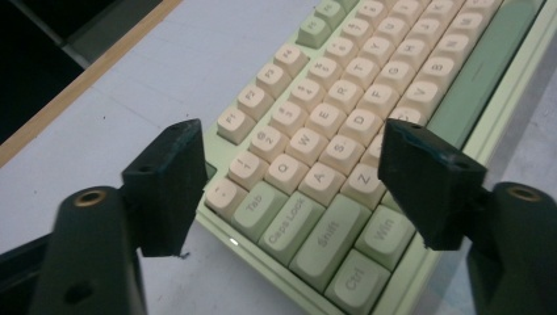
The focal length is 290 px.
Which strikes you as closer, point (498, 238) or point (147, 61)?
point (498, 238)

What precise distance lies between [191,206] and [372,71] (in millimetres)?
126

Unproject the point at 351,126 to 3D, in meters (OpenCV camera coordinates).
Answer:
(0.037, -0.016, 0.147)

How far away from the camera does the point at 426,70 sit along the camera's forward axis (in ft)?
0.495

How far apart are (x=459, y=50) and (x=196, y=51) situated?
237 millimetres

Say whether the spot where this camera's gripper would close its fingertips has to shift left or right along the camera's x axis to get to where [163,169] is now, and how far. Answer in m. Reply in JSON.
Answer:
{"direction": "left", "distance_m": 0.035}

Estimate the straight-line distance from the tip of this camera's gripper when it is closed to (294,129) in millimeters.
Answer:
52

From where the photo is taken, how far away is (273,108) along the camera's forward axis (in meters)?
0.172

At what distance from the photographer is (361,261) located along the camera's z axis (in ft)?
0.372

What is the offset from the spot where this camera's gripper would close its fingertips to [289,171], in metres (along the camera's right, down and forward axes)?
(0.001, 0.011, 0.037)

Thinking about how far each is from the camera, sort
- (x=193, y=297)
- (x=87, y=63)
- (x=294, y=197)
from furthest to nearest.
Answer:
(x=87, y=63), (x=193, y=297), (x=294, y=197)

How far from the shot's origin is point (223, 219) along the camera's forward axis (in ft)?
0.483

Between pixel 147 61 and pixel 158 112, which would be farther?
pixel 147 61

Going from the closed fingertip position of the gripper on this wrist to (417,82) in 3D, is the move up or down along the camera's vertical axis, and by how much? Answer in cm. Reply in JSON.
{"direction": "up", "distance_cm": 3.6}

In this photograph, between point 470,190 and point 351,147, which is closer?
point 470,190

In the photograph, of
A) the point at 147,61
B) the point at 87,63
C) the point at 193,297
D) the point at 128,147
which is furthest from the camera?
the point at 87,63

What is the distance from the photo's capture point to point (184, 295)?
0.160m

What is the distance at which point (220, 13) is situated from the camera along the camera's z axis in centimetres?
32.2

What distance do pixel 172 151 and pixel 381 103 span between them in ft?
0.363

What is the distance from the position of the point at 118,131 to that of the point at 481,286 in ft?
0.932

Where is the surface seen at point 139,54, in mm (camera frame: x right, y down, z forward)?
(-162, -121, 332)

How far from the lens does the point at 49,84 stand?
133.6 cm

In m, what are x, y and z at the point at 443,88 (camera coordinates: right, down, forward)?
(0.085, -0.036, 0.146)

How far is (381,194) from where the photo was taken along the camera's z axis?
129mm

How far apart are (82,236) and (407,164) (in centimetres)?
9.0

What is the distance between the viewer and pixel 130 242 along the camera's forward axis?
6.4cm

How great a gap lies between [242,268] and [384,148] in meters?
0.102
